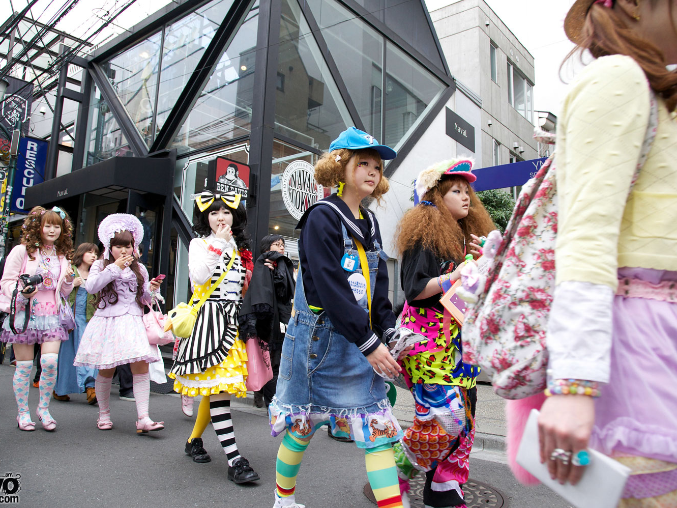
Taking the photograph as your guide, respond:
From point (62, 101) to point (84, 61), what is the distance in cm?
130

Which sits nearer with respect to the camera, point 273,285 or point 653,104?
point 653,104

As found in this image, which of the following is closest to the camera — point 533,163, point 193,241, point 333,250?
point 333,250

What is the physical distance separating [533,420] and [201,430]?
10.2 feet

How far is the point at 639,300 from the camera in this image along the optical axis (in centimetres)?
99

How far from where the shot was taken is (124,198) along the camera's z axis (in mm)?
11862

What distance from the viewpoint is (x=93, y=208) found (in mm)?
12735

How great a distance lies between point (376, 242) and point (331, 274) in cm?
53

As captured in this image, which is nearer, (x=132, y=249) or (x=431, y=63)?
(x=132, y=249)

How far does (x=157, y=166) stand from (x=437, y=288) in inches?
353

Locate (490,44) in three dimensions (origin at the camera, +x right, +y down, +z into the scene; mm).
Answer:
(5576, -7710, 18080)

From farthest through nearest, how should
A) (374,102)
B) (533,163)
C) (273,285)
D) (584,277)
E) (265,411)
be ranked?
1. (374,102)
2. (533,163)
3. (265,411)
4. (273,285)
5. (584,277)

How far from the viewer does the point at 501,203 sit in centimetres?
1453

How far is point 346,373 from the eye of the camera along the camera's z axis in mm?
2224

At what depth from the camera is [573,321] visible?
926mm

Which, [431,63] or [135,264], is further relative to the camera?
[431,63]

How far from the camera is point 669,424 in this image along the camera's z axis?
0.91 metres

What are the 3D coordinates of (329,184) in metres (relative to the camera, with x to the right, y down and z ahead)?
(-0.05, -0.38, 2.64)

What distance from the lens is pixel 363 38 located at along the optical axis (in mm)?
11615

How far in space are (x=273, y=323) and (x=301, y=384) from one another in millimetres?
2470

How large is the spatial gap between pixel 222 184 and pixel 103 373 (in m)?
3.79

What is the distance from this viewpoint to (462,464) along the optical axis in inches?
104

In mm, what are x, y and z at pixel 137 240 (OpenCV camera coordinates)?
(-2000, -133, 4776)
